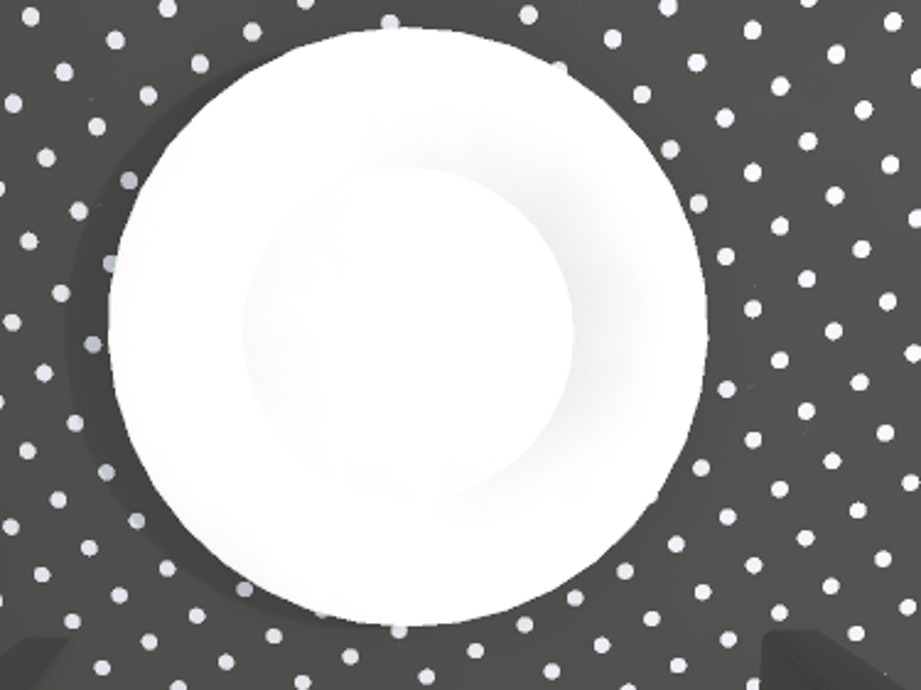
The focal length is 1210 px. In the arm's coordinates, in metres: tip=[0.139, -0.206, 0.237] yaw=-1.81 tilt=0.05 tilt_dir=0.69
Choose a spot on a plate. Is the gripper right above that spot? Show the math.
Plate: pixel (408, 327)
Spot straight below the gripper: (432, 353)
Gap right in the image ≈ -0.007 m
Gap up in the image ≈ 0.009 m
Image right, in the arm's axes = (cos(yaw), sin(yaw)) = (cos(-1.81), sin(-1.81)) = (-0.237, -0.972)
Image up, in the arm's axes = (-sin(yaw), cos(yaw)) = (0.972, -0.237)
Move = gap right × image right + gap up × image up = -0.007 × (-0.237, -0.972) + 0.009 × (0.972, -0.237) = (0.010, 0.005) m
New position = tip + move = (0.139, -0.206) + (0.010, 0.005) = (0.149, -0.201) m
Distance to move = √(0.010² + 0.005²) = 0.011 m
Lined up (within 0.02 m)? 0.011 < 0.02, so yes
